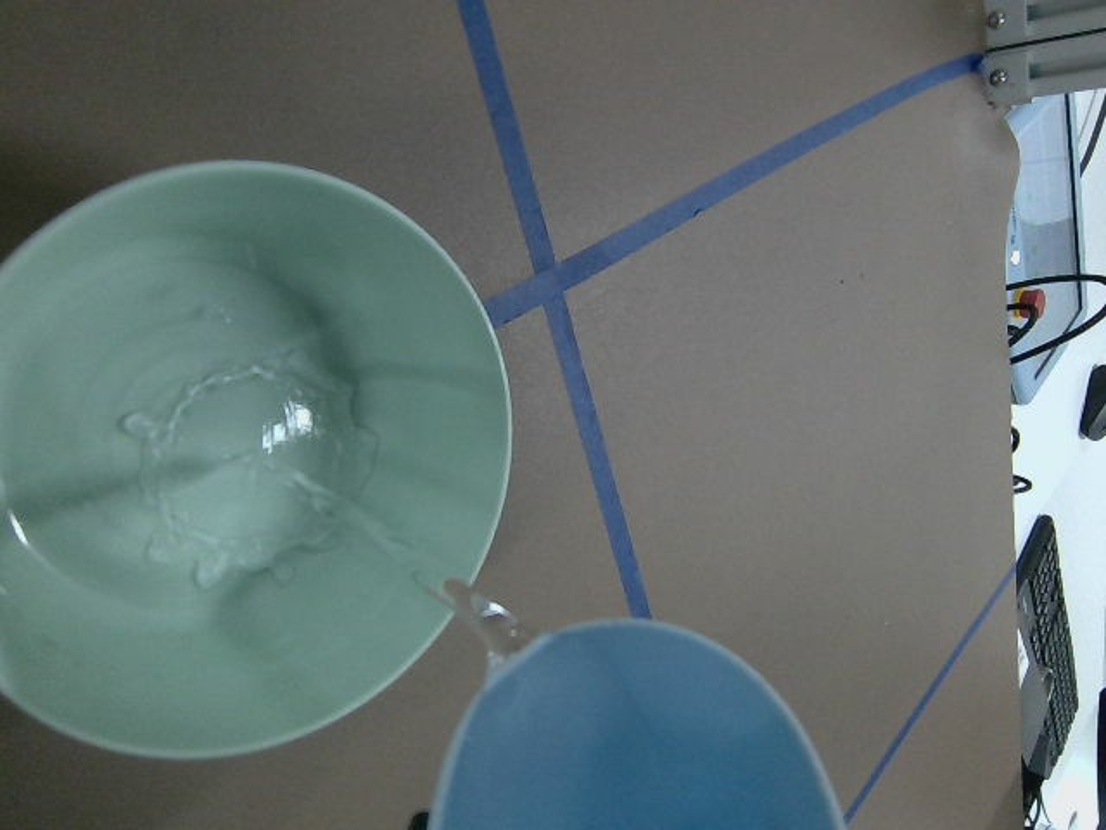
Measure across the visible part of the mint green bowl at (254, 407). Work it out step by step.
Actual size ≈ 11.7 cm
Edge pixels: (254, 163), (254, 747)
Size in the image = 747 - 163 = 584 px
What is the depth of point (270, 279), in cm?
19.2
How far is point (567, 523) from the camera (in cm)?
28.4
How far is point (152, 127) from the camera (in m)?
0.177
